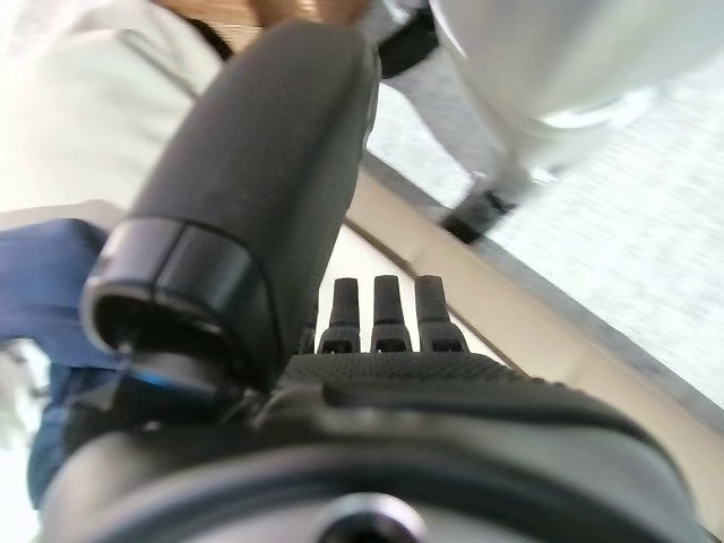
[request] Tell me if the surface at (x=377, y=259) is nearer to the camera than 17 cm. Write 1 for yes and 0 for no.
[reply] 0
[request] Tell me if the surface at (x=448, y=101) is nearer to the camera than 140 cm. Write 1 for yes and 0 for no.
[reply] 1
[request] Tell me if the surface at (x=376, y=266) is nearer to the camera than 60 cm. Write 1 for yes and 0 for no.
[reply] 1
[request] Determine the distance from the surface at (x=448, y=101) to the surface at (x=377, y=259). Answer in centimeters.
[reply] 50.2
